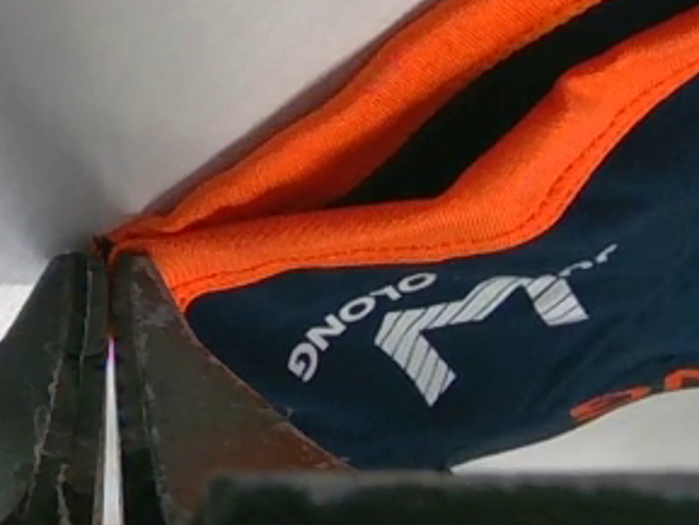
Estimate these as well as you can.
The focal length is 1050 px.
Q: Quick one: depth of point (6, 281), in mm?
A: 144
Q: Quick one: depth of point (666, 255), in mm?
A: 202
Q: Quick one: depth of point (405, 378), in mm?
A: 208
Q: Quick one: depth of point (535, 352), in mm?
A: 223
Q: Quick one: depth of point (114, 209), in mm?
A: 139
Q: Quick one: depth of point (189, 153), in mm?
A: 134
